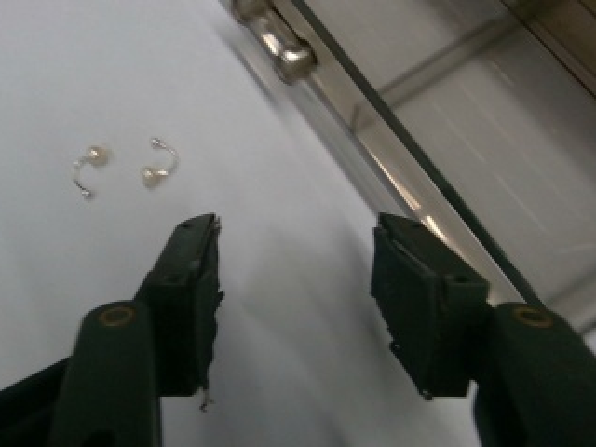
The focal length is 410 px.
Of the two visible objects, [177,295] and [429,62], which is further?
[429,62]

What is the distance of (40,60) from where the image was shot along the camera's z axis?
5.41 inches

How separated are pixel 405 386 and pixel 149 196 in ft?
0.312

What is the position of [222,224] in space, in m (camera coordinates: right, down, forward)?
(-0.024, 0.000, 0.125)

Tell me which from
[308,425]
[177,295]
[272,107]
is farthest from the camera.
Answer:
[272,107]

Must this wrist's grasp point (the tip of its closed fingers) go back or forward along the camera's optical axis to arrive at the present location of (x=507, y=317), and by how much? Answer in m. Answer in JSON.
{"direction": "back", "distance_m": 0.046}

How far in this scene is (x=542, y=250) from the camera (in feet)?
0.404

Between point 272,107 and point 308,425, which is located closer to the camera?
point 308,425

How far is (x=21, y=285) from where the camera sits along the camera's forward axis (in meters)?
0.121

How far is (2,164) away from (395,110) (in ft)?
0.436

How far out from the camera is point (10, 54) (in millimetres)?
138

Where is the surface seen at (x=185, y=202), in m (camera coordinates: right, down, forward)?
(-0.036, -0.007, 0.126)

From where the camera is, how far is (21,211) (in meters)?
0.126

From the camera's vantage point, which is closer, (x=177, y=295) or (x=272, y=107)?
(x=177, y=295)

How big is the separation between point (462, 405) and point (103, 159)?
0.430ft

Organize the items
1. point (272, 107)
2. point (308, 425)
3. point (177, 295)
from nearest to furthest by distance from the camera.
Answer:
point (177, 295) < point (308, 425) < point (272, 107)

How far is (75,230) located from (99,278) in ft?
0.060

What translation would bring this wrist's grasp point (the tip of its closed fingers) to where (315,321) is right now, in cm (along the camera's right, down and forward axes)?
(0.6, 2.2, 0.6)

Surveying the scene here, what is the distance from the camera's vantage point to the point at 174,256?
76mm

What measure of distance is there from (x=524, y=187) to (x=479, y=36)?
0.172ft

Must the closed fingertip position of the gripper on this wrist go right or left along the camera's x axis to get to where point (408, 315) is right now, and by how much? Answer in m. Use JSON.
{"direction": "right", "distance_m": 0.022}

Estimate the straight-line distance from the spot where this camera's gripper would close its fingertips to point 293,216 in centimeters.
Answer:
1.5

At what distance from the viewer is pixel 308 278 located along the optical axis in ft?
0.398

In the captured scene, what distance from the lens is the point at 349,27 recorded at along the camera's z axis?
0.139 meters

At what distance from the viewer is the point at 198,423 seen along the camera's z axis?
0.371 feet

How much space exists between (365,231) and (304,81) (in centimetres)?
5.4

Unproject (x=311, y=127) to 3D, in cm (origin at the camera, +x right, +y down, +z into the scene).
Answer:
(0.4, -3.1, 13.2)
